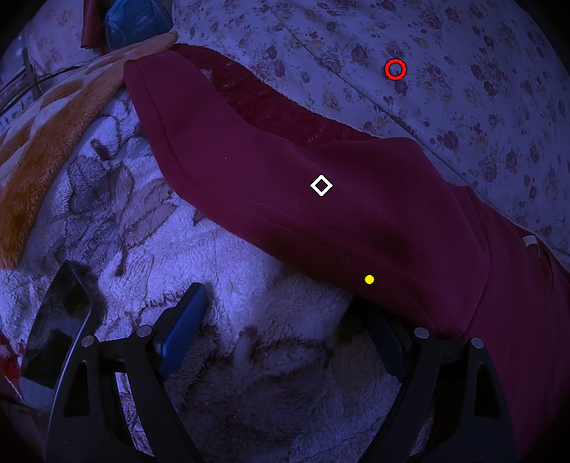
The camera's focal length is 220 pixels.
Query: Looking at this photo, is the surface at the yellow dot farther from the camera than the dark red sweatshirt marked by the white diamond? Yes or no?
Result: no
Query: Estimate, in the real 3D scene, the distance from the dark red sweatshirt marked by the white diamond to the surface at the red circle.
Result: 8.9 in
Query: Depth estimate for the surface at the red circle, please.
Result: 7.7 in
